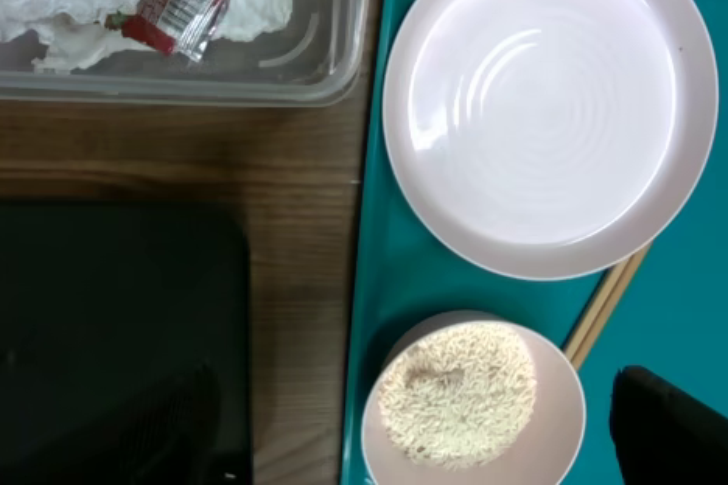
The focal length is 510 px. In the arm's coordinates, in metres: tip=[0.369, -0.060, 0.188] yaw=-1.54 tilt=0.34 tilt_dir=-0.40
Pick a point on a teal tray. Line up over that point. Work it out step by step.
Teal tray: pixel (722, 311)
Where the gripper would land: (366, 220)
Error right in the image ~ 0.231 m
Error up in the image ~ -0.064 m
Image right, in the arm's axes = (cos(yaw), sin(yaw)) = (cos(-1.54), sin(-1.54)) = (0.031, -1.000)
Image up, in the arm's axes = (-sin(yaw), cos(yaw)) = (1.000, 0.031)
Move = error right * image right + error up * image up = 0.231 * (0.031, -1.000) + (-0.064) * (1.000, 0.031) = (-0.057, -0.233) m
Target = tip + move = (0.369, -0.060) + (-0.057, -0.233) = (0.312, -0.293) m
Length of the move = sqrt((-0.057)**2 + (-0.233)**2) = 0.240 m
Lined up before moving (within 0.02 m)? 0.240 >= 0.02, so no
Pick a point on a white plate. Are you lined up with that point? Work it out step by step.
White plate: pixel (549, 98)
Where the gripper would land: (366, 220)
Error right in the image ~ 0.102 m
Error up in the image ~ 0.068 m
Image right, in the arm's axes = (cos(yaw), sin(yaw)) = (cos(-1.54), sin(-1.54)) = (0.031, -1.000)
Image up, in the arm's axes = (-sin(yaw), cos(yaw)) = (1.000, 0.031)
Move = error right * image right + error up * image up = 0.102 * (0.031, -1.000) + 0.068 * (1.000, 0.031) = (0.071, -0.100) m
Target = tip + move = (0.369, -0.060) + (0.071, -0.100) = (0.440, -0.160) m
Length of the move = sqrt(0.071**2 + (-0.100)**2) = 0.123 m
Lined up (within 0.02 m)? 0.123 >= 0.02, so no
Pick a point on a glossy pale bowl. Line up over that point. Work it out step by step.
Glossy pale bowl: pixel (535, 462)
Where the gripper would land: (366, 220)
Error right in the image ~ 0.095 m
Error up in the image ~ -0.138 m
Image right, in the arm's axes = (cos(yaw), sin(yaw)) = (cos(-1.54), sin(-1.54)) = (0.031, -1.000)
Image up, in the arm's axes = (-sin(yaw), cos(yaw)) = (1.000, 0.031)
Move = error right * image right + error up * image up = 0.095 * (0.031, -1.000) + (-0.138) * (1.000, 0.031) = (-0.135, -0.099) m
Target = tip + move = (0.369, -0.060) + (-0.135, -0.099) = (0.234, -0.159) m
Length of the move = sqrt((-0.135)**2 + (-0.099)**2) = 0.167 m
Lined up before moving (within 0.02 m)? 0.167 >= 0.02, so no
